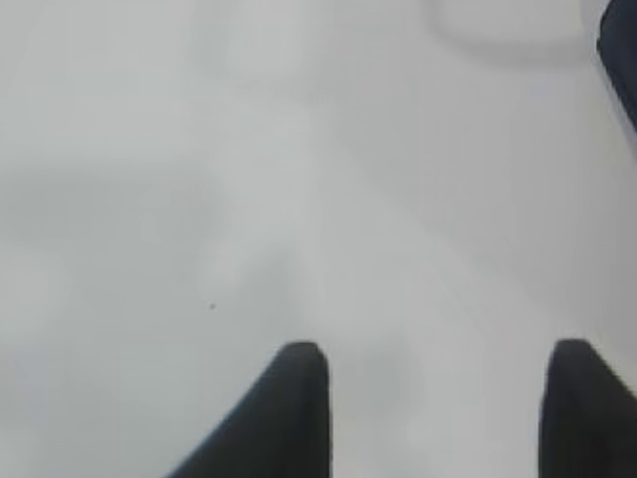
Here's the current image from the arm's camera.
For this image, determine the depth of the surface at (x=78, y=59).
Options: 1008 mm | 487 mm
487 mm
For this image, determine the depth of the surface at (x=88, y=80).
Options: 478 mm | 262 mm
478 mm
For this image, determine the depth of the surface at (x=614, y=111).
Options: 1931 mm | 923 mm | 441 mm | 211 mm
441 mm
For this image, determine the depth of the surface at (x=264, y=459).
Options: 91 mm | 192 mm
91 mm
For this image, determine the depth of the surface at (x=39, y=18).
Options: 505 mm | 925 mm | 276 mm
505 mm
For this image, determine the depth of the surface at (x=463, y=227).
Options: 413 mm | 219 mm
413 mm
